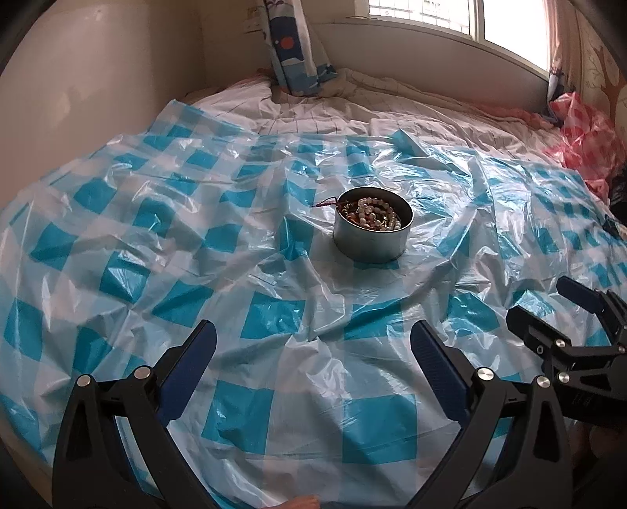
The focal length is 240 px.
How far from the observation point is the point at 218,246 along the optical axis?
0.963ft

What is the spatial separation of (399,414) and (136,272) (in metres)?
0.31

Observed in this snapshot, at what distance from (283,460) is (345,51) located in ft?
4.15

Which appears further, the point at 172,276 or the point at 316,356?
the point at 172,276

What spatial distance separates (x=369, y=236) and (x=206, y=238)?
0.21m

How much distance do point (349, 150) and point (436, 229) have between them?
0.31 meters

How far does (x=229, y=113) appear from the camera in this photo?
577mm

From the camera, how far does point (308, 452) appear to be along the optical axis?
13.2 cm

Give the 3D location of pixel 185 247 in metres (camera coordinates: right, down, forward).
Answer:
(-0.166, -0.010, 0.290)

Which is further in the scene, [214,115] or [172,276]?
[214,115]

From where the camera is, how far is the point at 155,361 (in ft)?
0.58

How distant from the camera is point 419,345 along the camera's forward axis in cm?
10.2

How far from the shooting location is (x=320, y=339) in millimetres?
205

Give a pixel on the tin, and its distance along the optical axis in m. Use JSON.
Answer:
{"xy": [372, 231], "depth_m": 0.252}

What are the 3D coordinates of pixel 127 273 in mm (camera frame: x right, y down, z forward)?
(-217, 22, 223)

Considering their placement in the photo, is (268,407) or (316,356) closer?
(268,407)

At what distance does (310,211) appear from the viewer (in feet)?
1.11

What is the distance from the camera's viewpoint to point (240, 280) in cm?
25.5
